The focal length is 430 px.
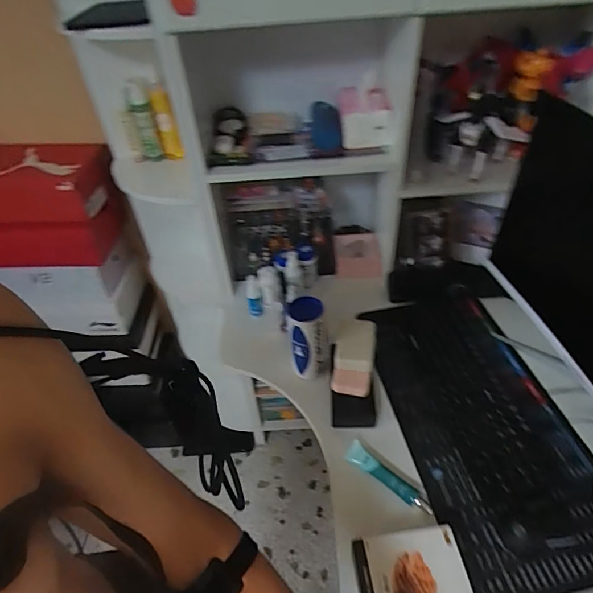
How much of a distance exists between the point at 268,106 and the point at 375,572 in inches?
40.21

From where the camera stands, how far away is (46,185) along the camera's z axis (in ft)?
3.40

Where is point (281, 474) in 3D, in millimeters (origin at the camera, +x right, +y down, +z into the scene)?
(-53, 622, 1513)

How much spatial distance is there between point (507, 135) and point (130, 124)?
81.2 cm

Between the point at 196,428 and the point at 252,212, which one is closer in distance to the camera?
the point at 252,212

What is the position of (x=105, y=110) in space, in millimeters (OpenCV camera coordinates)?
(-443, -431, 1007)

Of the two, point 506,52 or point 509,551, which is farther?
point 506,52

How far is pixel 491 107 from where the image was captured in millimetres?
890

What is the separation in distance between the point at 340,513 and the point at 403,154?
69.8 centimetres

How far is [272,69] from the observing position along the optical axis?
94.9 centimetres

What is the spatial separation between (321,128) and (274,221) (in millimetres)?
254

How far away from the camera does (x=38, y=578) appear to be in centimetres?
24.0

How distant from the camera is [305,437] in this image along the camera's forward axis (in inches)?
62.47

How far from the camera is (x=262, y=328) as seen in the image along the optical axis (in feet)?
3.74

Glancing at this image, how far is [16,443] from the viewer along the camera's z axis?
238 millimetres

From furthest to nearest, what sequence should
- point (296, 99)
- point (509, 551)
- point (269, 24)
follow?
point (296, 99)
point (269, 24)
point (509, 551)

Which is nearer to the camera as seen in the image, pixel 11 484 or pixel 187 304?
pixel 11 484

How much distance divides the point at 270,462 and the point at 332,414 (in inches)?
32.62

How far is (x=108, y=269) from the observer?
1.38 m

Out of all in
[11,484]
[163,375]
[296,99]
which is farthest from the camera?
[163,375]

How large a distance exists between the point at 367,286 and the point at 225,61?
615mm

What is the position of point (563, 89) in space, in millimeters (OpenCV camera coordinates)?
(546, -423, 888)

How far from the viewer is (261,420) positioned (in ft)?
5.04
